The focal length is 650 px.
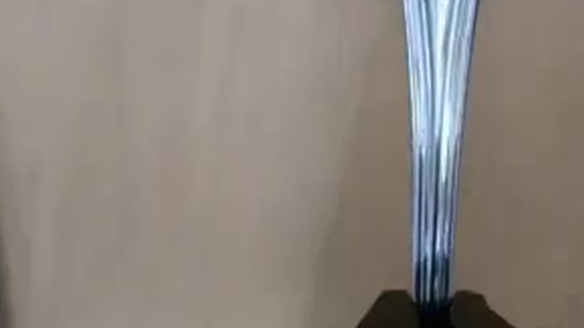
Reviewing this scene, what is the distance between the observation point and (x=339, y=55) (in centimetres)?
12.0

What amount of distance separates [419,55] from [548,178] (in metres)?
0.033

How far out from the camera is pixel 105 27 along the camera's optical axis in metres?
0.126

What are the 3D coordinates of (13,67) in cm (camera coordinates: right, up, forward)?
(-5.2, 1.8, 12.8)

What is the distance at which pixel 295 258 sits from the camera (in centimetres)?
12.2

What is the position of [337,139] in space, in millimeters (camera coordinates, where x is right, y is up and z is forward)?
(9, 4, 121)

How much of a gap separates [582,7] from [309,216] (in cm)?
6.2

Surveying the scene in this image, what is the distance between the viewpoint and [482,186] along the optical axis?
118 mm

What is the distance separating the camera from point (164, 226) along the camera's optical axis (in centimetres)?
12.5

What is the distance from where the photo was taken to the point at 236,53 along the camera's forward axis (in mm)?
123

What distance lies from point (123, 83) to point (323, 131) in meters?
0.038

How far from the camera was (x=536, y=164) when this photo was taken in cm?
11.6

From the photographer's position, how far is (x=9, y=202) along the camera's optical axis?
12.9cm

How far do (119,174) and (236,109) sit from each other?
0.025 m

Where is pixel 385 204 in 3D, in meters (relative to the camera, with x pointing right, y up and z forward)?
(0.018, -0.008, 0.120)

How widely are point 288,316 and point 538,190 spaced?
0.052 m

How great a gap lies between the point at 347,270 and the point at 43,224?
5.9 centimetres

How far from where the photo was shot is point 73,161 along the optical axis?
0.127 m
